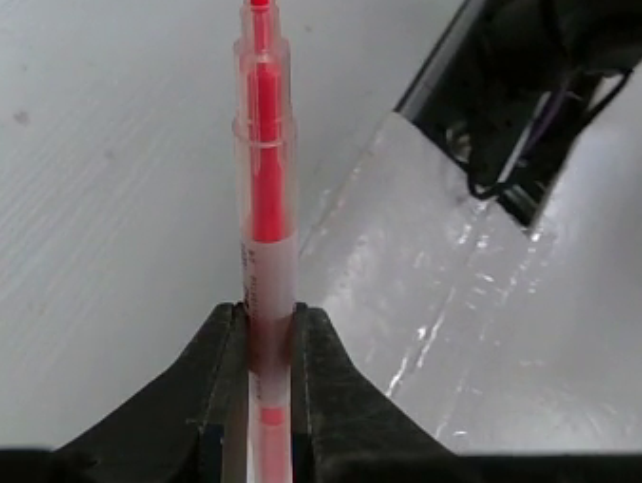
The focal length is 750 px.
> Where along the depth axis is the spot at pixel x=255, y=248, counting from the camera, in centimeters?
roughly 12.2 centimetres
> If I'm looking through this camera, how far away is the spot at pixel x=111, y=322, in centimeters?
roughly 36.9 centimetres
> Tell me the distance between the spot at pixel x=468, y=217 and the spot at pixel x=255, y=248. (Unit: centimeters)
roughly 37.6 centimetres
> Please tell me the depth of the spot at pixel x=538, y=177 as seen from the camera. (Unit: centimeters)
roughly 51.7 centimetres
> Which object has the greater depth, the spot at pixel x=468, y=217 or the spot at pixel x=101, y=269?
the spot at pixel x=468, y=217
